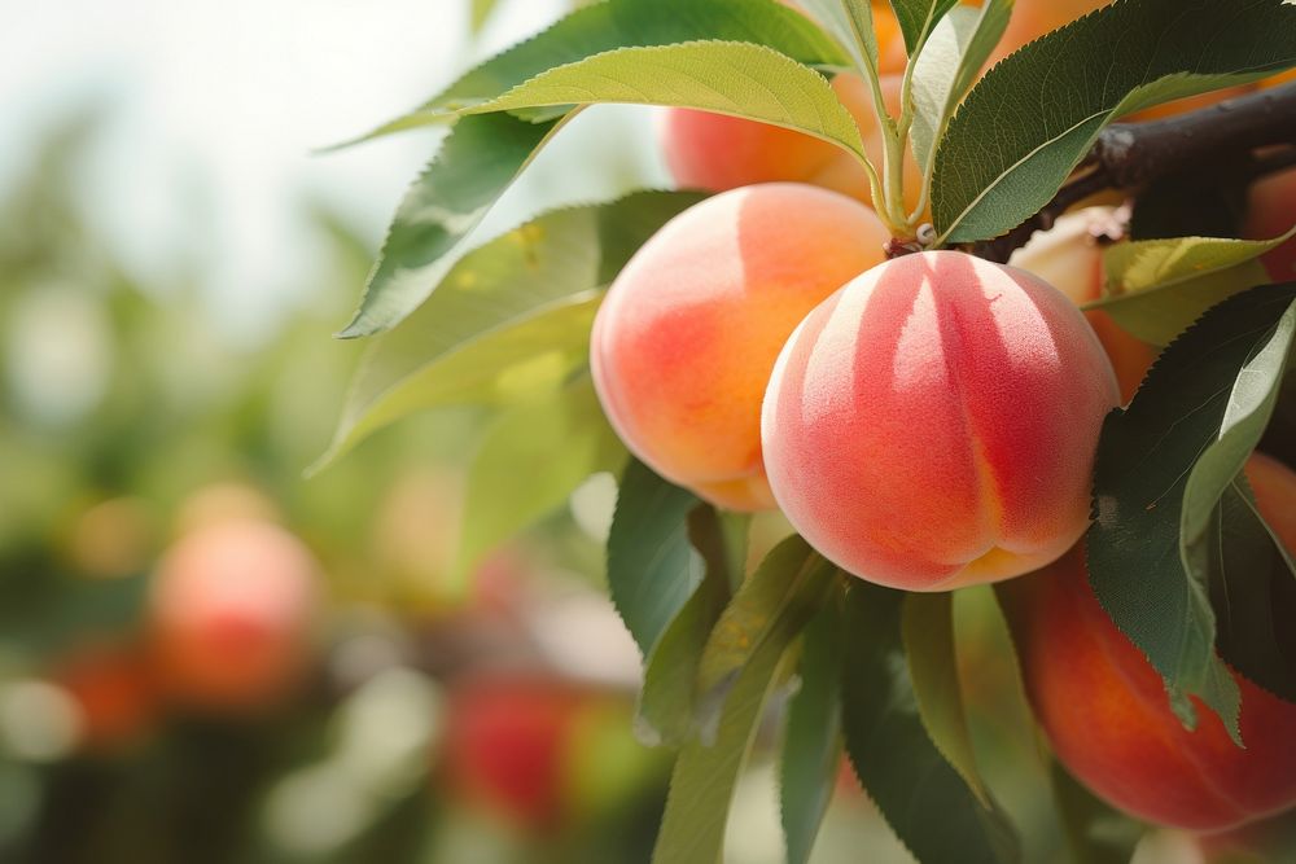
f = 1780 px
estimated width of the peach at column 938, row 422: 7 centimetres.
